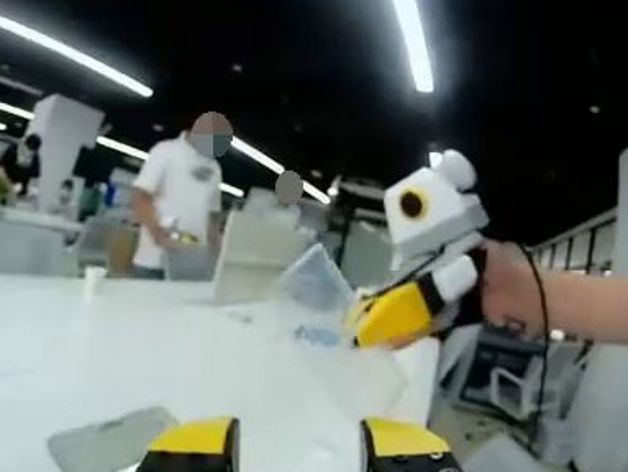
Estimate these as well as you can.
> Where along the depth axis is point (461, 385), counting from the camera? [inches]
Roughly 102 in
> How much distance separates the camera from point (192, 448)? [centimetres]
Roughly 8 cm
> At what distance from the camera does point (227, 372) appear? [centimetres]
Roughly 69 cm
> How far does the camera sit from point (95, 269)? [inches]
Roughly 37 in
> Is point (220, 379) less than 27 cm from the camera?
No
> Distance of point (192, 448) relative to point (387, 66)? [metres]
Roughly 3.43 m
